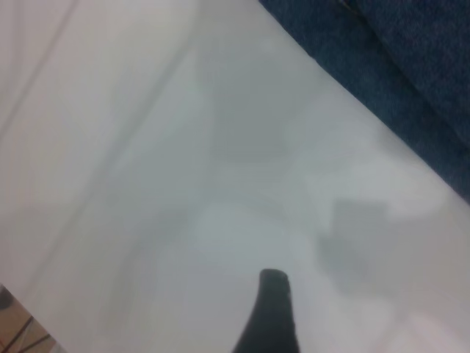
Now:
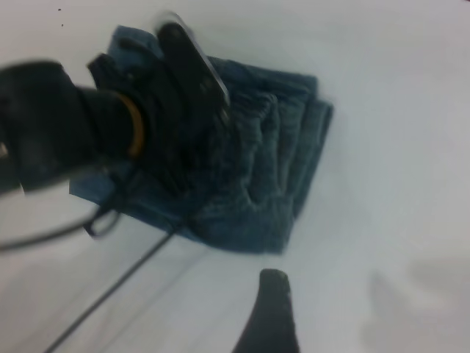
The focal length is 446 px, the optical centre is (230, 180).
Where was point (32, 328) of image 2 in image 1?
[39, 206]
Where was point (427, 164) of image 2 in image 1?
out of view
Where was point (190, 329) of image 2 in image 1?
[282, 265]
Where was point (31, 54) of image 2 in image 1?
out of view
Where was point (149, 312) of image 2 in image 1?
[219, 226]
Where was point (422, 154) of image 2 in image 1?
out of view
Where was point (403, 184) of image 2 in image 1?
out of view
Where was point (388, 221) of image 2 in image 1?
out of view
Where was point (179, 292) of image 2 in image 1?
[273, 206]
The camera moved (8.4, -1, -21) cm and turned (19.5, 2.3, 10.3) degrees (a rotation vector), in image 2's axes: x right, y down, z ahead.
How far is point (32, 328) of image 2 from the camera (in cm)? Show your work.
Match in image 1: (39, 206)
Lens distortion: small
Corrected for the turn = (39, 206) rotated by (-19.5, -2.3, -10.3) degrees = (21, 411)
Parallax in y = 411 - 328 = 83 px
Pixels from centre = 411 - 180 = 231 px
Depth = (focal length · move down - pixels from centre · move ahead) / parallax = (446 · (-1) - 231 · (-21)) / 83 = (-446 - (-4851)) / 83 = 4405 / 83 = 53.1 cm
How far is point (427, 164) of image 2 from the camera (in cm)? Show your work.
Match in image 1: out of view, so can't triangulate
Estimated depth ≈ 44.8 cm
